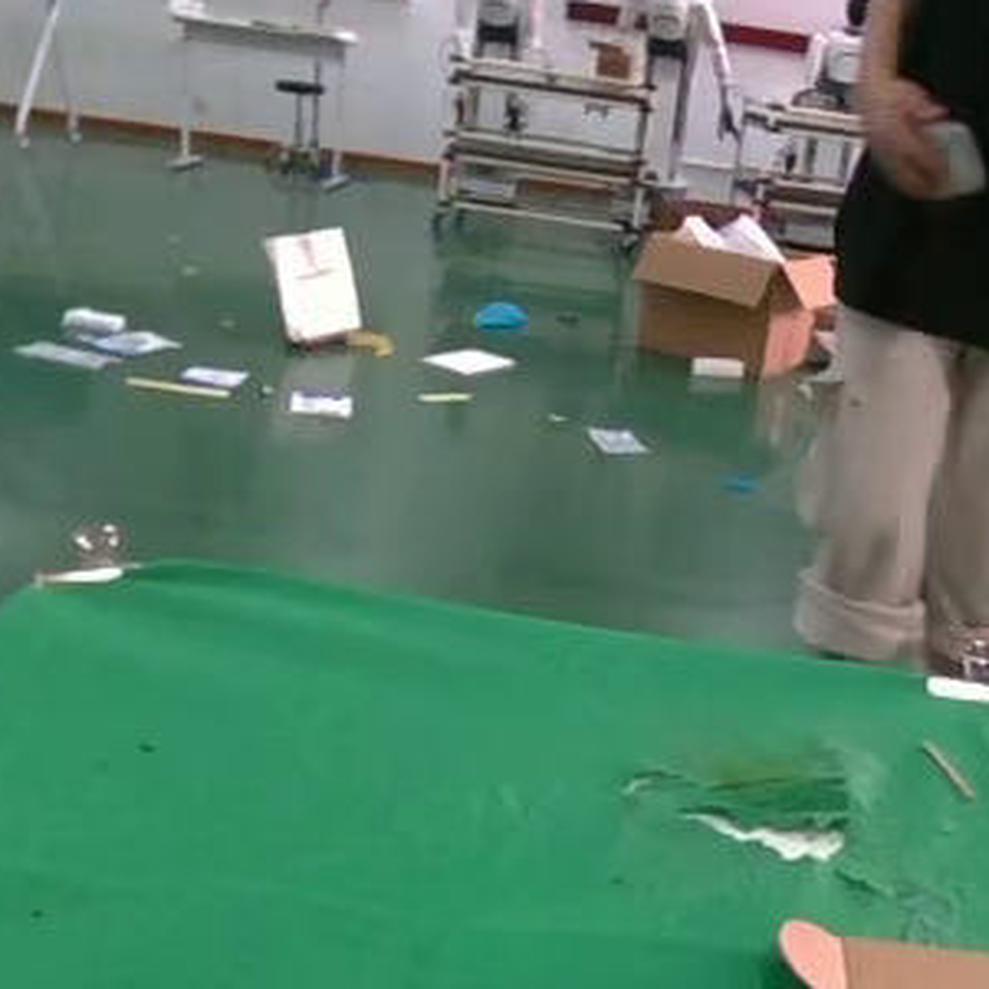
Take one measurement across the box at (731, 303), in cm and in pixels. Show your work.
Physical span ~ 33.1 cm
Opposite edges: (723, 358), (739, 254)
Span in pixels = sqrt((739 - 723)**2 + (358 - 254)**2) = 105 px
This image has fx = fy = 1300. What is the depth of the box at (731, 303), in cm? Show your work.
Distance from the camera = focal length * physical span / span in pixels = 1300 * 33.1 / 105 = 409.8 cm
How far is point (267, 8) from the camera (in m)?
5.43
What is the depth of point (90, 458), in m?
2.72
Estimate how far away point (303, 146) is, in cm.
563.8
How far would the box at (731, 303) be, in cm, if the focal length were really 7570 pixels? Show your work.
Distance from the camera = focal length * physical span / span in pixels = 7570 * 33.1 / 105 = 2386.4 cm
